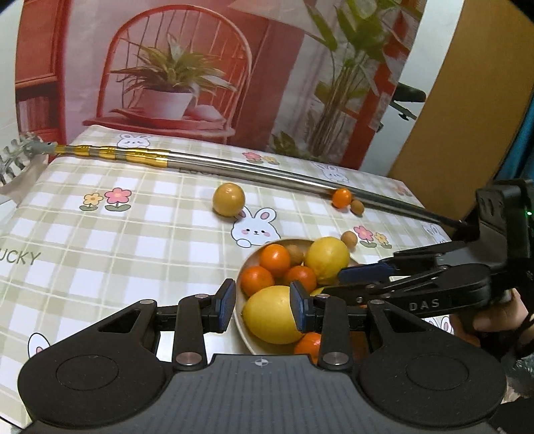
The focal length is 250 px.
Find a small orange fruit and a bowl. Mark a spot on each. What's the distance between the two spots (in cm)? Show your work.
Small orange fruit: at (256, 277), depth ~ 23.6 cm
Bowl: at (254, 344), depth ~ 20.0 cm
Difference across the image ~ 5.3 cm
Depth difference = 23.6 - 20.0 = 3.6 cm
Straight-line distance = sqrt(difference across the image**2 + depth difference**2) = sqrt(5.3**2 + 3.6**2) = 6.4 cm
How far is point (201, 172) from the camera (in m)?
0.406
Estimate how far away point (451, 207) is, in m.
0.599
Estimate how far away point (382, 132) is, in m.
1.009
